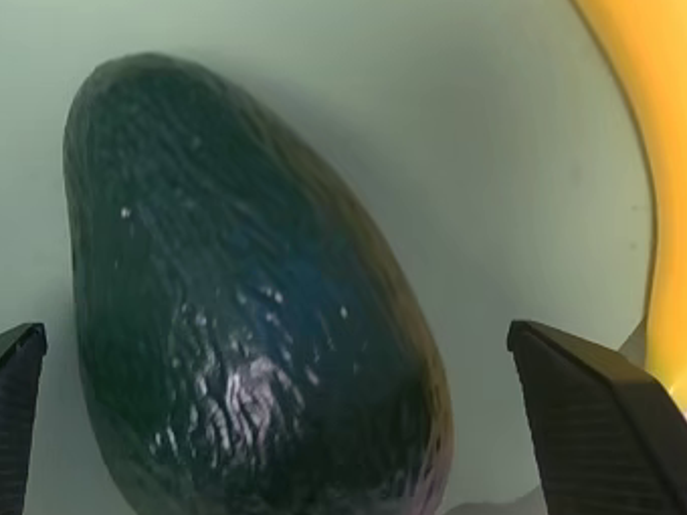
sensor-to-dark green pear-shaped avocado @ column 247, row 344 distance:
0.105 m.
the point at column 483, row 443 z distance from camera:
0.182 m.
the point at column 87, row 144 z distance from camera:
0.120 m.
